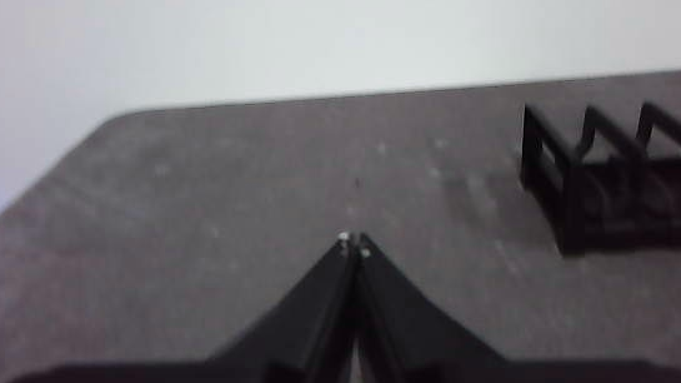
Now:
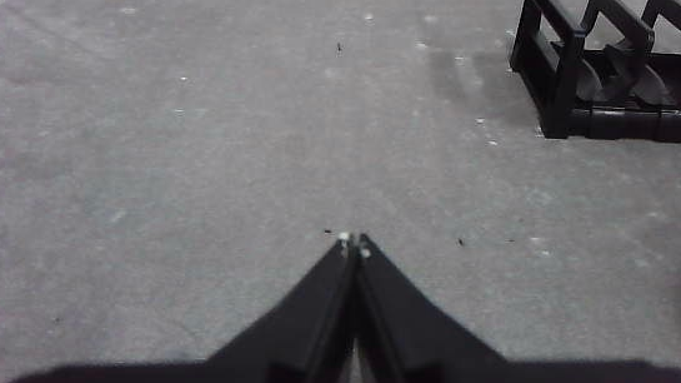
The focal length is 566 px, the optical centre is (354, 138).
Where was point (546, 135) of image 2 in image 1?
[564, 255]
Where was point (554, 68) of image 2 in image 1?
[559, 190]
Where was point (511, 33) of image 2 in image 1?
[518, 150]
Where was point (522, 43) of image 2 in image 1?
[528, 162]
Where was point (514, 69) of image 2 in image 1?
[525, 187]
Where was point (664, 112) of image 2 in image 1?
[673, 220]
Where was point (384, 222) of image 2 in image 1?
hidden
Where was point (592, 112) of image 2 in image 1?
[604, 228]
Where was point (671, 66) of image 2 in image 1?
[675, 171]
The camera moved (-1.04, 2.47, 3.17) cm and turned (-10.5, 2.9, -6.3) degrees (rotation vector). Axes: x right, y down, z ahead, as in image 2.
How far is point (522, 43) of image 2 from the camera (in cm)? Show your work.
In image 1: (528, 162)
Lens distortion: small
Corrected for the turn = (528, 162) rotated by (10.5, -2.9, 6.3) degrees = (500, 76)
Shift in y = 76 − 43 = 33 px
Pixels from centre = 76 − 138 = -62 px
Depth = (focal length × move down − pixels from centre × move ahead) ÷ shift = (566 × 2.47 − (-62) × 3.17) ÷ 33 = (1398.02 − (-196.54)) ÷ 33 = 1594.56 ÷ 33 = 48.3 cm
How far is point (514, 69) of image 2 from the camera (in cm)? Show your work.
In image 1: (525, 187)
Lens distortion: small
Corrected for the turn = (525, 187) rotated by (10.5, -2.9, 6.3) degrees = (493, 100)
Shift in y = 100 − 69 = 31 px
Pixels from centre = 100 − 138 = -38 px
Depth = (focal length × move down − pixels from centre × move ahead) ÷ shift = (566 × 2.47 − (-38) × 3.17) ÷ 31 = (1398.02 − (-120.46)) ÷ 31 = 1518.48 ÷ 31 = 49.0 cm
